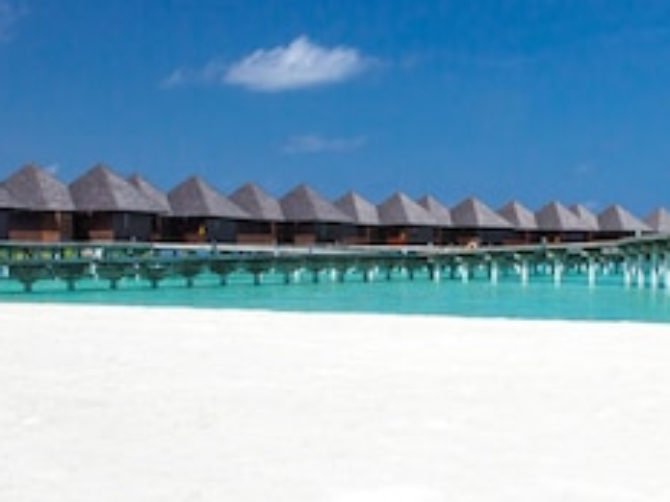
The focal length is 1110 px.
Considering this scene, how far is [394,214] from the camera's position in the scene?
222 ft

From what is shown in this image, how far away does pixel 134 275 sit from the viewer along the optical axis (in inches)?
1773

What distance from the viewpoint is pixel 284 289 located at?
146ft

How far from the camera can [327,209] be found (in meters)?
64.7

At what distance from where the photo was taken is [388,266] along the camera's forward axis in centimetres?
5434

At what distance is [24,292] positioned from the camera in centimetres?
4022

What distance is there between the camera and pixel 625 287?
44878 millimetres

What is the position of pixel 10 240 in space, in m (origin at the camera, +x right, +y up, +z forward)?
(-14.72, 0.42, 52.14)

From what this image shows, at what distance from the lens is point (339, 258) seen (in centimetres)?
4882

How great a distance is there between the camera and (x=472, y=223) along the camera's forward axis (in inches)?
2722
